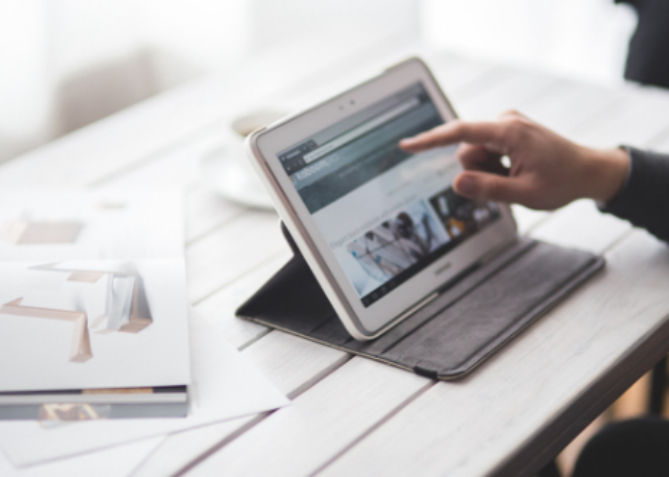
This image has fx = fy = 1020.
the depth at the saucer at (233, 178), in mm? Looks like 990 mm.
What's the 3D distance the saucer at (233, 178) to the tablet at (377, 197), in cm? Straight line: 22.9 cm.
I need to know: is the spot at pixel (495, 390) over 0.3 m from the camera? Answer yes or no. yes
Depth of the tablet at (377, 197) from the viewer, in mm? The camera is 805 mm from the tablet at (377, 197).
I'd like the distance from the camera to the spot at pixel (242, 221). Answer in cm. 94.9 cm.
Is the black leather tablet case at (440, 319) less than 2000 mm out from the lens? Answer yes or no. yes
